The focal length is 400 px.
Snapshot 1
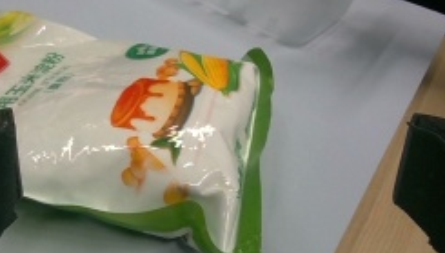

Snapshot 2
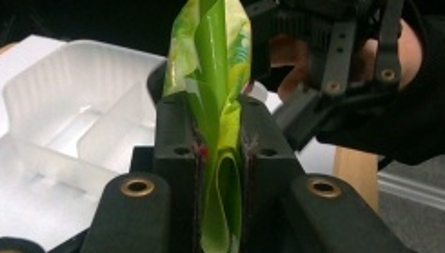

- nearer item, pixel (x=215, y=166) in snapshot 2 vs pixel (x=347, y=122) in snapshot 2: Pixel (x=215, y=166) in snapshot 2.
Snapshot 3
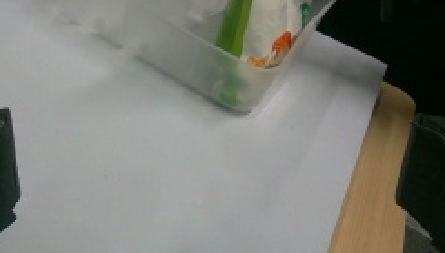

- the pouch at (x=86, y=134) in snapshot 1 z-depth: 15.8cm.
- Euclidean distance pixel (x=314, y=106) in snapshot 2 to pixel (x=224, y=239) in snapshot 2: 10.4cm.
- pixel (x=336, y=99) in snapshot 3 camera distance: 41.4cm.
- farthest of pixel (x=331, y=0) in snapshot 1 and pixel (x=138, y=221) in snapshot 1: Pixel (x=331, y=0) in snapshot 1.
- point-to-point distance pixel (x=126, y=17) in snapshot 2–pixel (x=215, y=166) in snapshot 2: 119.0cm.
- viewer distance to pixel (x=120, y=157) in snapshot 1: 15.3cm.
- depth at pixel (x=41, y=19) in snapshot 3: 34.5cm.
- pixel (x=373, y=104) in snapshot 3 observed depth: 43.1cm.
